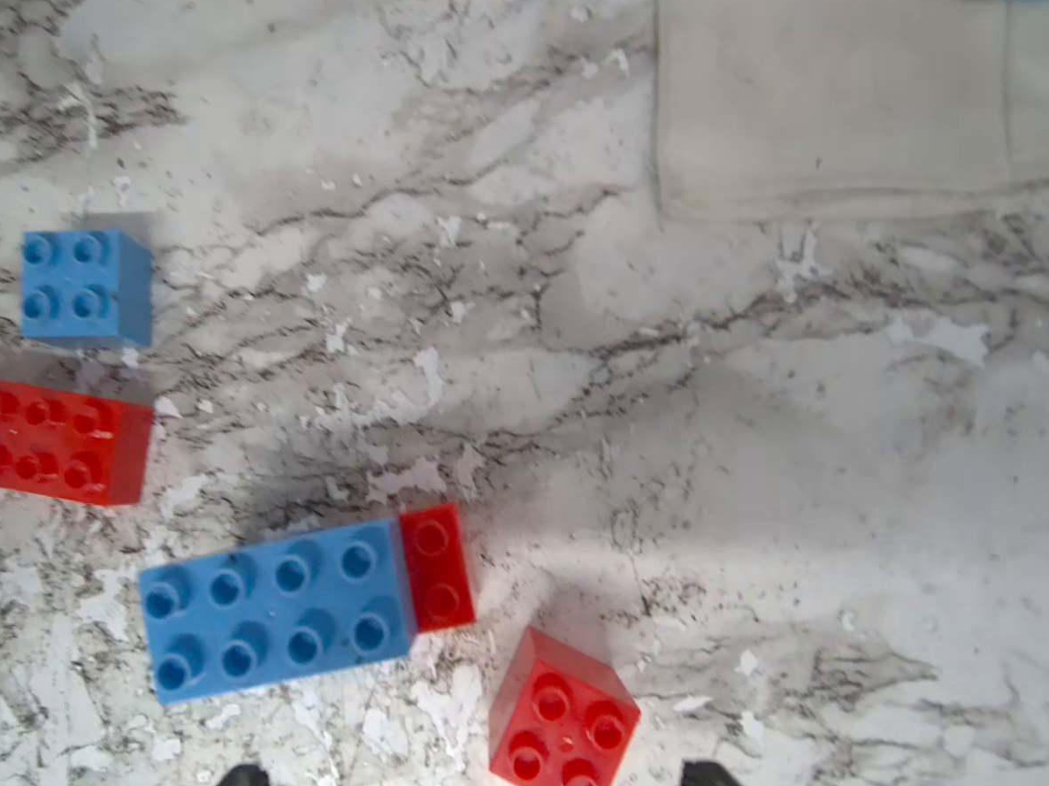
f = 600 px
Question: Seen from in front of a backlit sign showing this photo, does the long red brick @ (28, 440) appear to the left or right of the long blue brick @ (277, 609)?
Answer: left

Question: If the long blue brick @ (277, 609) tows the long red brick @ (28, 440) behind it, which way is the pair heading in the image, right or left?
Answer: right

